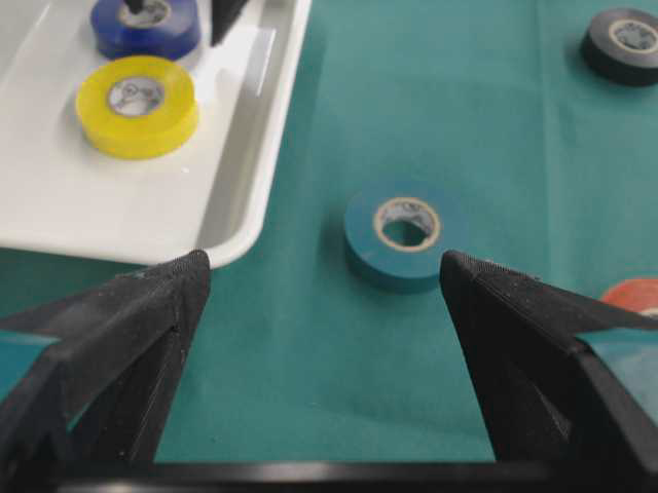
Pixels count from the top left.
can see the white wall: False
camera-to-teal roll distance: 36.6 cm
